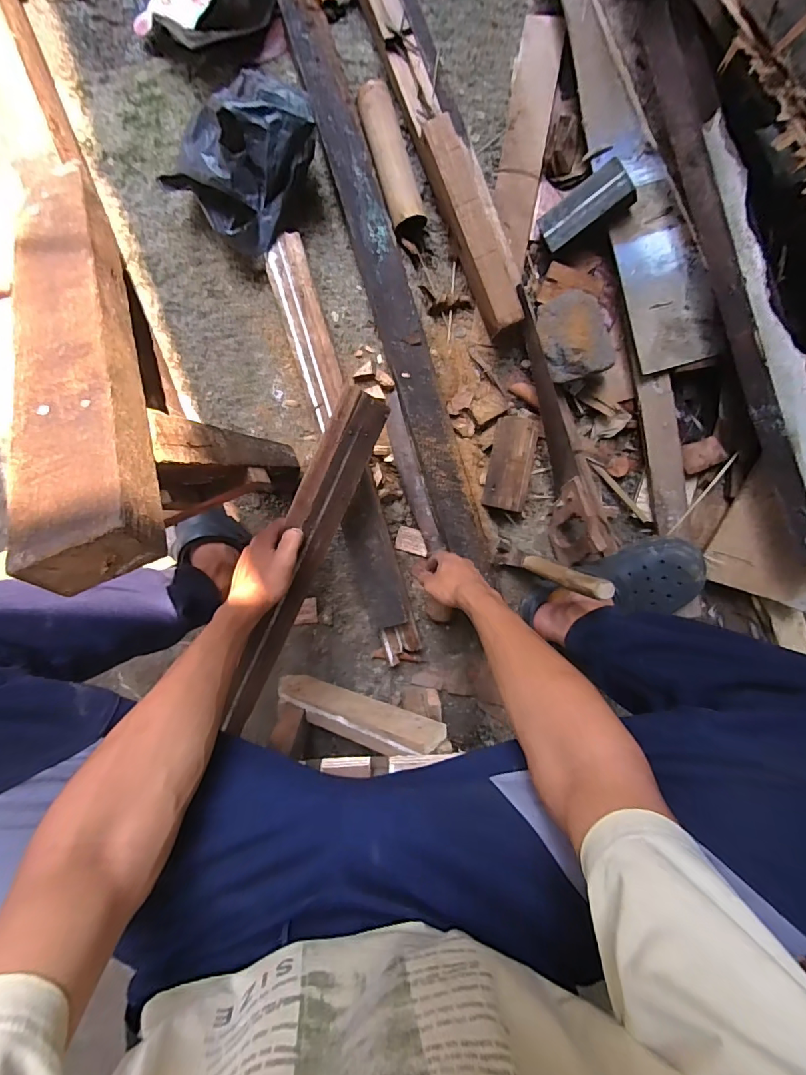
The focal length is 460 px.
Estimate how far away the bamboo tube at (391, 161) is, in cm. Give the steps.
Opposite edges: (367, 81), (416, 243)
Physical span ≈ 24.3 cm
Apparent span = sqrt((416 - 367)^2 + (243 - 81)^2) = 169 px
Depth = focal length * physical span / apparent span = 460 * 24.3 / 169 = 66.1 cm
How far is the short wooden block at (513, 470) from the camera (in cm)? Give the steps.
Opposite edges: (521, 415), (502, 510)
Physical span ≈ 15.2 cm
Apparent span = sqrt((521 - 502)^2 + (510 - 415)^2) = 97 px
Depth = focal length * physical span / apparent span = 460 * 15.2 / 97 = 72.1 cm
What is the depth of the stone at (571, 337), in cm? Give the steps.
Opposite edges: (563, 291), (588, 376)
Physical span ≈ 12.3 cm
Apparent span = sqrt((588 - 563)^2 + (376 - 291)^2) = 89 px
Depth = focal length * physical span / apparent span = 460 * 12.3 / 89 = 63.6 cm
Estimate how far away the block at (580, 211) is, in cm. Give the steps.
Opposite edges: (539, 236), (629, 176)
Physical span ≈ 15.0 cm
Apparent span = sqrt((629 - 539)^2 + (236 - 176)^2) = 108 px
Depth = focal length * physical span / apparent span = 460 * 15.0 / 108 = 63.9 cm
